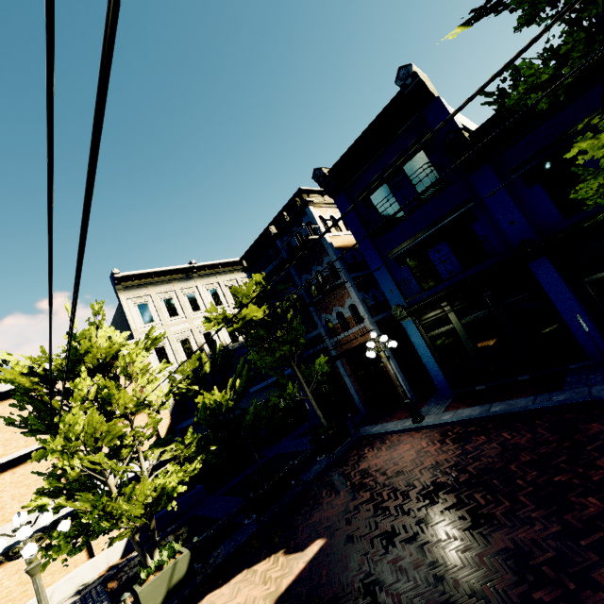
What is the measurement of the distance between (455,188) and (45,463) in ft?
65.3

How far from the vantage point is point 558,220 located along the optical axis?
30.2ft

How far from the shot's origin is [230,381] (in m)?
10.5

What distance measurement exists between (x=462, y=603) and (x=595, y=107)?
38.7 feet

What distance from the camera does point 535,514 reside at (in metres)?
5.17

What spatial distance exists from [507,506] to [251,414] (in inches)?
293

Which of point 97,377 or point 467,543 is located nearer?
point 467,543

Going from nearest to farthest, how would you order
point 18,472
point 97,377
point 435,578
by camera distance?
point 435,578
point 97,377
point 18,472

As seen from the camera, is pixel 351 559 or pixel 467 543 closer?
pixel 467 543

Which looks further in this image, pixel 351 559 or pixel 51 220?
pixel 351 559

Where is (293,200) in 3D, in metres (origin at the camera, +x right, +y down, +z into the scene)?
(-0.49, -5.50, 16.38)

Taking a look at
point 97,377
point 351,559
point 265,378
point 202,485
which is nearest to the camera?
point 351,559

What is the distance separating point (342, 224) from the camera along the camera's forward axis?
17266mm

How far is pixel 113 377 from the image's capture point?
30.3 feet

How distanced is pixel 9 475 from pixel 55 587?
180 inches

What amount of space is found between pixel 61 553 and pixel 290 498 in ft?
20.2

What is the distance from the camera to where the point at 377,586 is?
5297 millimetres

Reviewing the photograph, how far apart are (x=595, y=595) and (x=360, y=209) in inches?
503

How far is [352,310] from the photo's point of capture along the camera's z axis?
51.3ft

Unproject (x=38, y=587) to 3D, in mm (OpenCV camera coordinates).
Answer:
(-5452, 5901, 6242)

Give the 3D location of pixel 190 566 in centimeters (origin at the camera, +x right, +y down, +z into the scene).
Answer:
(-301, 712, 812)

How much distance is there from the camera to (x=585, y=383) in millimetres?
8227

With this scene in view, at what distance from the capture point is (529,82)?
19.0ft
